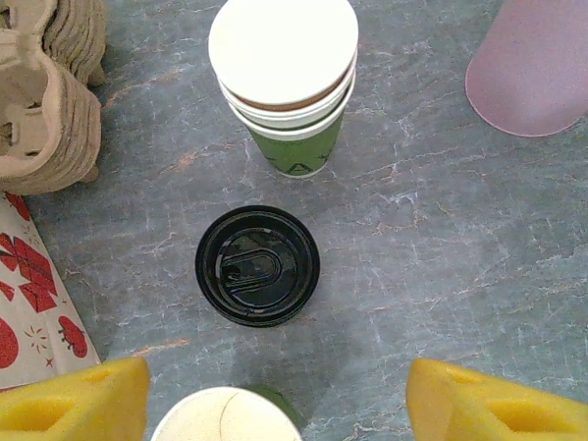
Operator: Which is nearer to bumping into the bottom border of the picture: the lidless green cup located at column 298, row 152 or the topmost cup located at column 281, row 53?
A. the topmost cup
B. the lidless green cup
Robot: B
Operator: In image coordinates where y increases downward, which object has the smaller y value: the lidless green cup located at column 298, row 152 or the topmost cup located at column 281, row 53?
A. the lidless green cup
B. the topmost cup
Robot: B
